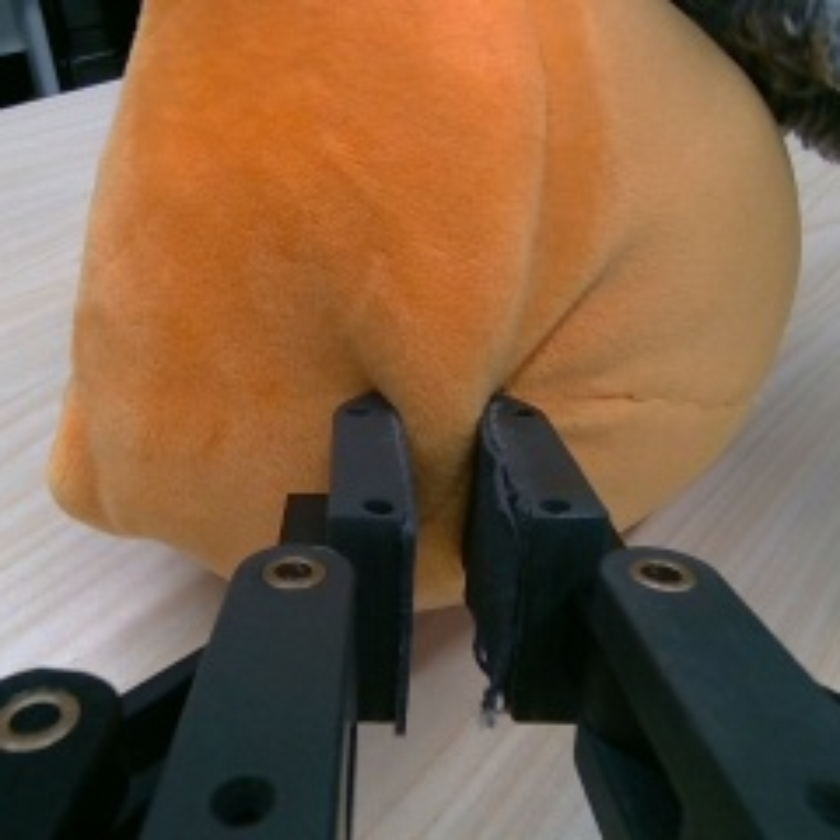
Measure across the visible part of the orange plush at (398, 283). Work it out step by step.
True size: about 11.6 cm
Edge pixels: (85, 235), (777, 342)
Apparent size = sqrt((777 - 85)^2 + (342 - 235)^2) = 700 px
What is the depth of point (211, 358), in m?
0.12
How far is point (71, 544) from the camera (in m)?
0.17
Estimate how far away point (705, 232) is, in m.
0.12
